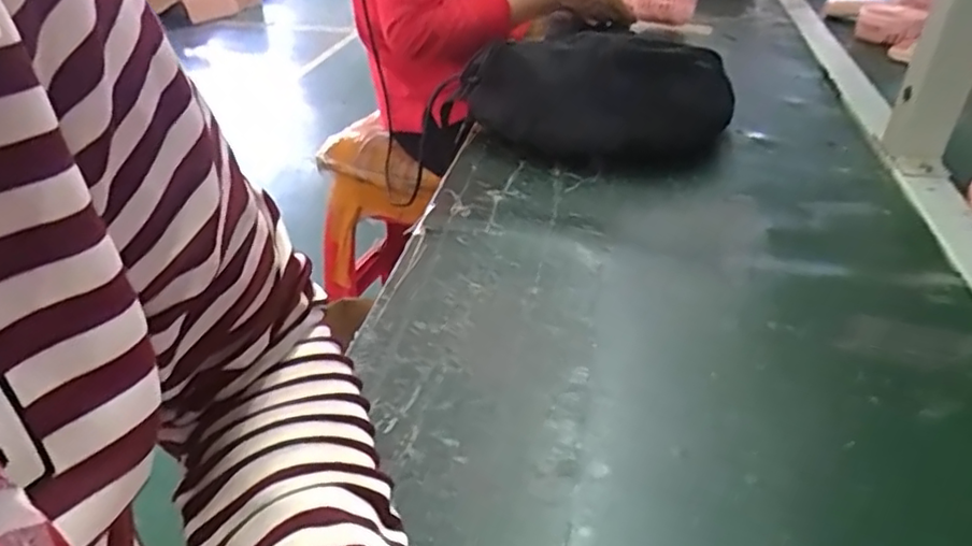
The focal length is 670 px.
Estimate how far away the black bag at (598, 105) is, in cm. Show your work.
Endpoints: (465, 96), (734, 96)
Real span ≈ 25.2 cm
Apparent span = 734 - 465 = 269 px
Distance from the camera = focal length * real span / apparent span = 670 * 25.2 / 269 = 62.8 cm
